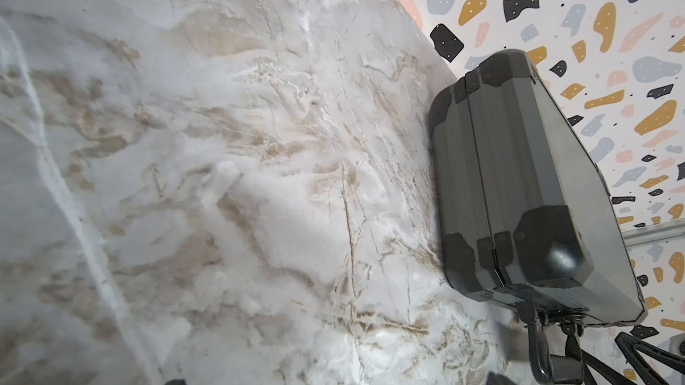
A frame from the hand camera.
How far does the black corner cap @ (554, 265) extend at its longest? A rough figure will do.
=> roughly 0.06 meters
